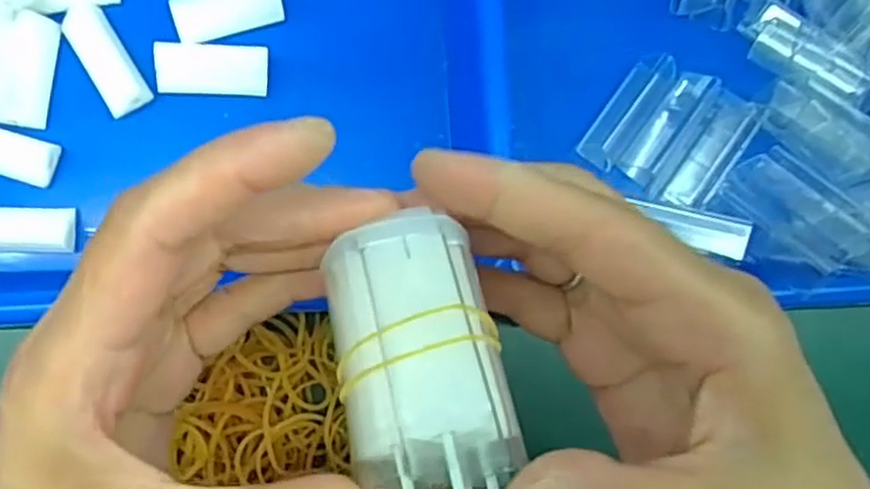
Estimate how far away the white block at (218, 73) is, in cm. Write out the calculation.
Endpoints: (154, 68), (268, 71)
Actual span ≈ 4.7 cm
Apparent span = √((268 - 154)² + (71 - 68)²) = 114 px
Focal length ≈ 700 px
Distance from the camera = focal length × actual span / apparent span = 700 × 4.7 / 114 = 28.9 cm
